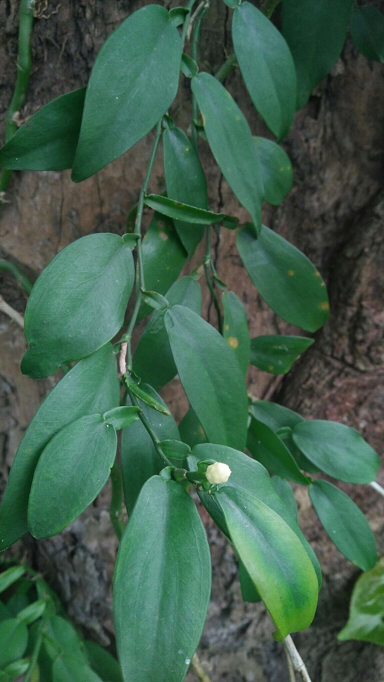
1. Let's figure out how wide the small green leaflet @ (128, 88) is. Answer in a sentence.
The breadth of the small green leaflet @ (128, 88) is about 0.04 meters.
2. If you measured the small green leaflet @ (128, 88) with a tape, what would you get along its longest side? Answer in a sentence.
The maximum extent of the small green leaflet @ (128, 88) is roughly 0.08 meters.
